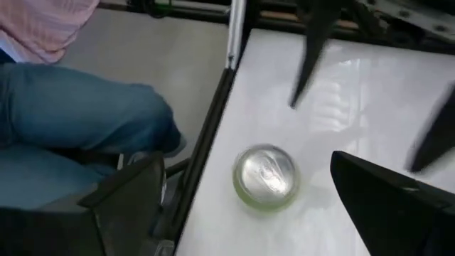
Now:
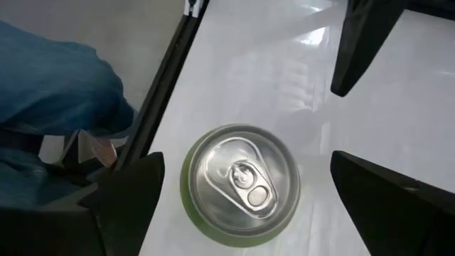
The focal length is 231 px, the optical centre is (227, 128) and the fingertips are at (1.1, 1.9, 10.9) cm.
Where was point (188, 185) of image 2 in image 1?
[238, 179]
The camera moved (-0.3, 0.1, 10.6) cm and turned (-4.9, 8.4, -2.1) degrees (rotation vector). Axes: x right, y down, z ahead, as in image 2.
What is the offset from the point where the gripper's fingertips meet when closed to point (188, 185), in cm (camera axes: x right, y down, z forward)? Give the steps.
Same point in image 1: (238, 179)
Lens distortion: small
Without the rotation = (238, 179) rotated by (4.9, -8.4, 2.1) degrees = (203, 159)
Shift in y = 159 − 185 = -26 px
Pixels from centre = 159 − 128 = 31 px
Depth = (focal length × move down − pixels from centre × move ahead) / shift = (231 × 0.1 − 31 × 10.6) / (-26) = (23.1 − 328.6) / (-26) = -305.5 / (-26) = 11.8 cm
Right of the camera = (x − centre x) × depth / focal length = (188 − 227) × 11.8 / 231 = -2.0 cm
Down from the camera = (y − centre y) × depth / focal length = (185 − 128) × 11.8 / 231 = 2.9 cm
Offset = (right, down, depth) − fingertips = (-2.0, 2.9, 11.8) − (1.1, 1.9, 10.9) = (-3.1, 1.0, 0.9) cm
Between the fingers? maybe
